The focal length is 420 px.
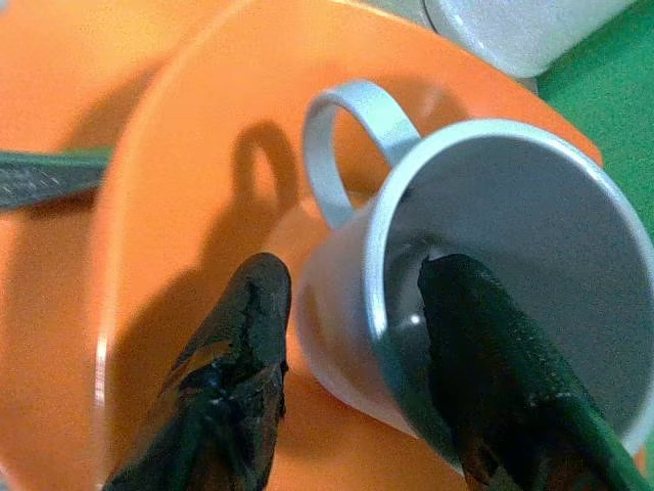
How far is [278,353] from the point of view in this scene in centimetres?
7.0

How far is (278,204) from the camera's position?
0.498 ft

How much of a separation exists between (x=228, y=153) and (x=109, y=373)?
71 mm

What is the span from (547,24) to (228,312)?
234mm

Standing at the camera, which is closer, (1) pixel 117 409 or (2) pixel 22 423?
(1) pixel 117 409

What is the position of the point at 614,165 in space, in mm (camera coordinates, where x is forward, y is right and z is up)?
(224, 157, 41)

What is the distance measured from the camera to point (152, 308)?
93mm

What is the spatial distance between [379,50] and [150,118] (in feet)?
0.265

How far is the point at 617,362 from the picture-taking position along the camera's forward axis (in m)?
0.099

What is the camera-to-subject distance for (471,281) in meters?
0.083

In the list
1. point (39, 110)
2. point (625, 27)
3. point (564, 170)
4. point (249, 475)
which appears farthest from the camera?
point (625, 27)

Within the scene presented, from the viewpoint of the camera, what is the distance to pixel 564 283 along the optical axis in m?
0.116

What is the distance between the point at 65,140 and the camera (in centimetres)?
13.0

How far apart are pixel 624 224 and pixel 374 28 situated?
0.094 meters

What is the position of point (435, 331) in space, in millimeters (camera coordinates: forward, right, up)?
(85, 22, -19)

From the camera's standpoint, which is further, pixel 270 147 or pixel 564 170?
pixel 270 147

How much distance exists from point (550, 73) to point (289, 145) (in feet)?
0.698

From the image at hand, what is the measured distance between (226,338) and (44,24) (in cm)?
13.3

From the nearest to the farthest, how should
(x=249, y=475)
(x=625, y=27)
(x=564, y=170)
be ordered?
(x=249, y=475) < (x=564, y=170) < (x=625, y=27)

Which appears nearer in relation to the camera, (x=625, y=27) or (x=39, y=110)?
(x=39, y=110)

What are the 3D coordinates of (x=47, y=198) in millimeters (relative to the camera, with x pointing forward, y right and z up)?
(122, -83, 13)

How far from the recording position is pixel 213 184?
0.121 metres

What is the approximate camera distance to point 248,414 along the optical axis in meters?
0.062
